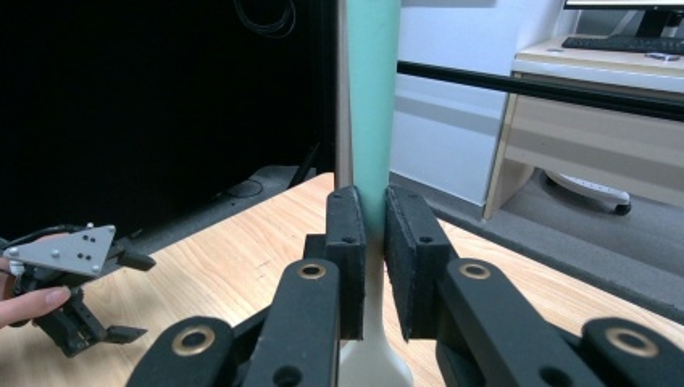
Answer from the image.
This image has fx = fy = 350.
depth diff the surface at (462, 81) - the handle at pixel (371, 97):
1.12 m
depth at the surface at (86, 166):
1.26 m
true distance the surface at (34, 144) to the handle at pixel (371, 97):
1.46 m
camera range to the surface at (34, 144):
1.13 m
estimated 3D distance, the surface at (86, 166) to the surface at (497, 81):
1.46 m
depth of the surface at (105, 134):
1.27 m
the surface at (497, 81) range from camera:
1.13 m
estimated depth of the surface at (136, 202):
1.45 m
